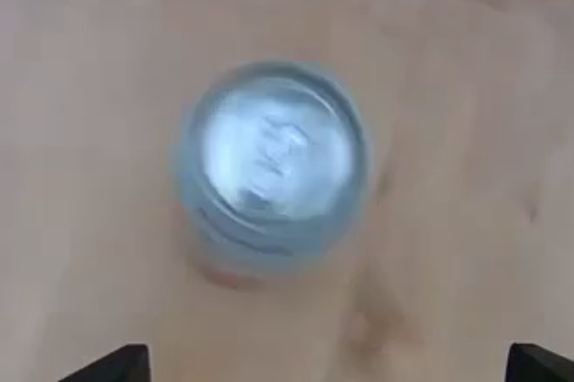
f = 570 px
What does the silver can located at (271, 152) measure across? approx. 6 cm
Give me the depth of the silver can located at (271, 152). approx. 17 cm
